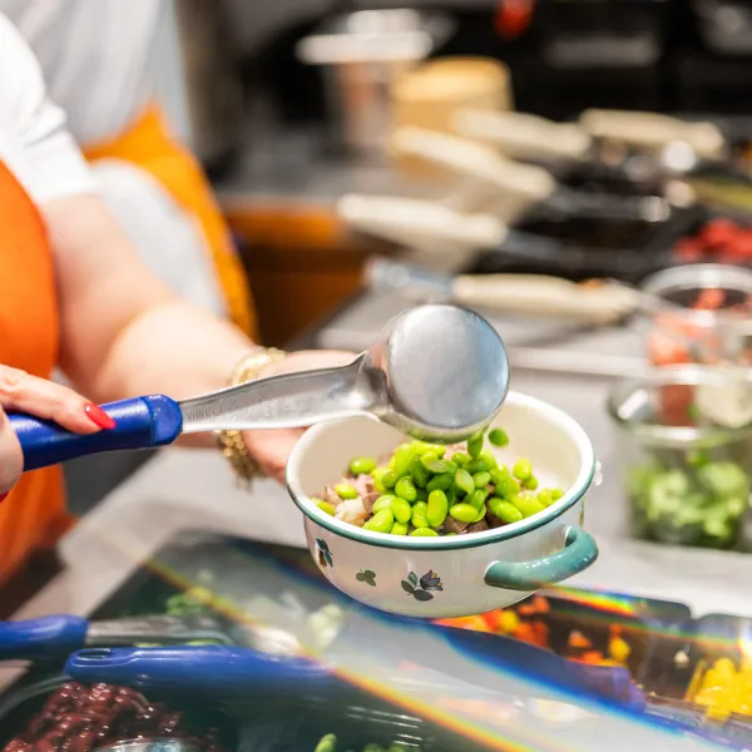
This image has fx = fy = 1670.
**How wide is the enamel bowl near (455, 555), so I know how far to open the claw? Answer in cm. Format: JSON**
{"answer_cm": 12.8}

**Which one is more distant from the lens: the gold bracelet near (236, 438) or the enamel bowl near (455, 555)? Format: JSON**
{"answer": "gold bracelet"}

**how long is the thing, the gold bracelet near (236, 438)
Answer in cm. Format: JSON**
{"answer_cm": 7.3}

